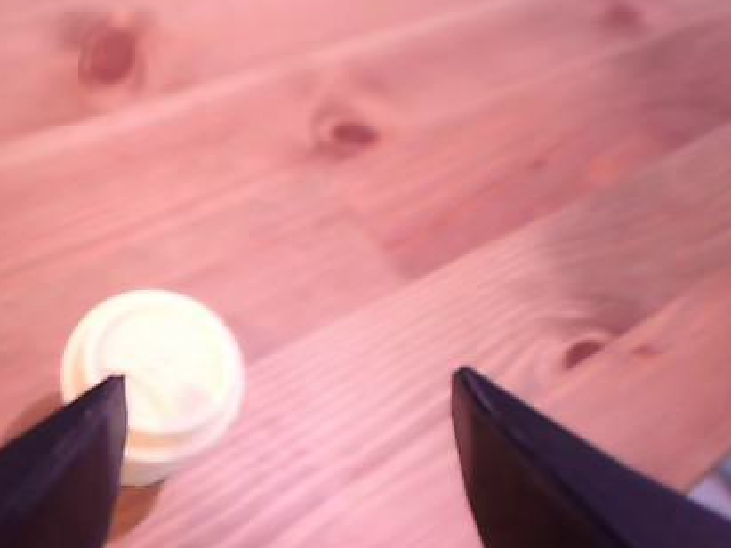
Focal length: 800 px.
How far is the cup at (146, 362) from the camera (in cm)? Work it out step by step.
True size ~ 3.7 cm
Opposite edges: (104, 303), (205, 447)
Size in pixels = sqrt((205 - 104)**2 + (447 - 303)**2) = 176 px
Distance = focal length * true size / size in pixels = 800 * 3.7 / 176 = 16.8 cm
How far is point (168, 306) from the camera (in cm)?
17.2
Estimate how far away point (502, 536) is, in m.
0.105
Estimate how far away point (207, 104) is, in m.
0.263
